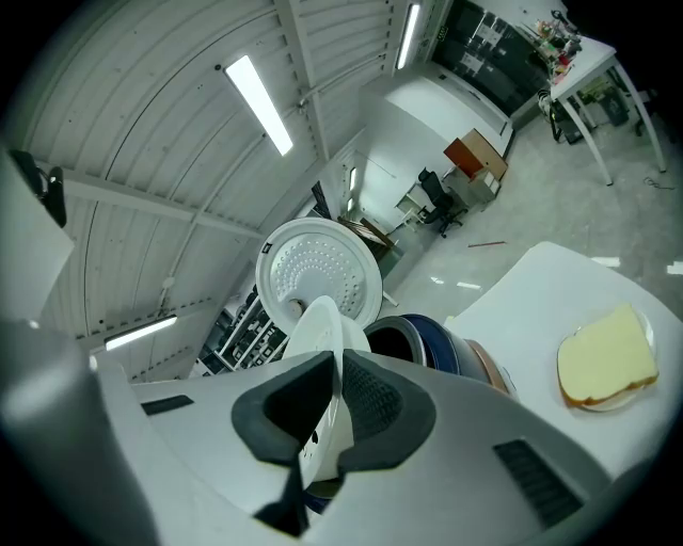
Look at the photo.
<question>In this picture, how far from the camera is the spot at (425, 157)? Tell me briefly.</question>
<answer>Maybe 2.47m.</answer>
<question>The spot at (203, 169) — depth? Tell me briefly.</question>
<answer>Its depth is about 1.26m.</answer>
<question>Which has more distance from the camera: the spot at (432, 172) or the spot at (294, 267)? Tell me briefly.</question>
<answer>Probably the spot at (432, 172).</answer>
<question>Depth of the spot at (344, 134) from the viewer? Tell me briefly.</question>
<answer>The depth is 2.80m.</answer>
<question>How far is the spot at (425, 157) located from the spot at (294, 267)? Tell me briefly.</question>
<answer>I get 3.51m.</answer>
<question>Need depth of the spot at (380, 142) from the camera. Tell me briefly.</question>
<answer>Estimated at 2.91m.</answer>
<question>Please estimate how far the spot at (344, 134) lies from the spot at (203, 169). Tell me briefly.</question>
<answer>Around 2.83m, point to point.</answer>
